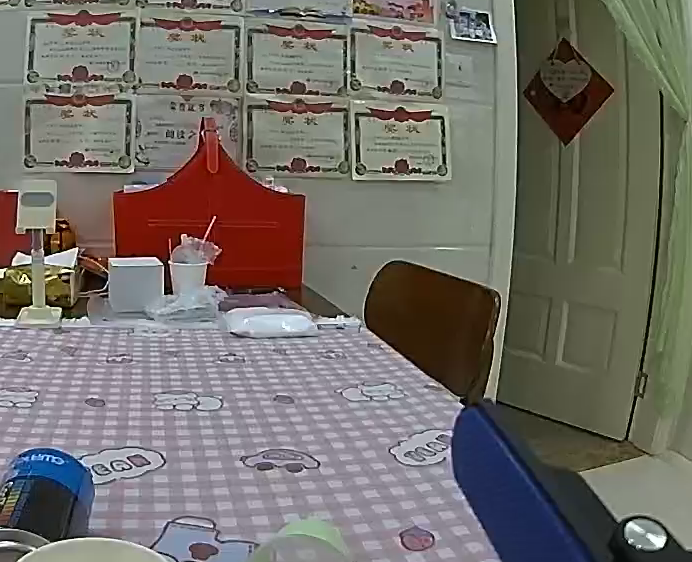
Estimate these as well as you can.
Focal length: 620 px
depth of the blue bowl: blue bowl not visible
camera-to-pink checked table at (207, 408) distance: 0.65 meters
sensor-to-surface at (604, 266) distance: 2.28 meters
